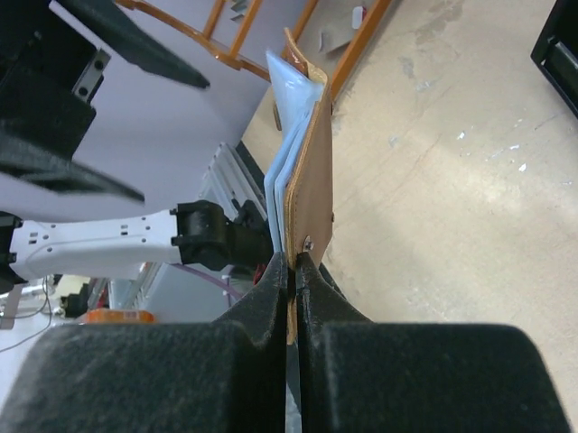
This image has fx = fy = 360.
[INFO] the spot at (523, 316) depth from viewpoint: 290 millimetres.
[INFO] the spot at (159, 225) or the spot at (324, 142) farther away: The spot at (159, 225).
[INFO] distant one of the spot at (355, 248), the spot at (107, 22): The spot at (355, 248).
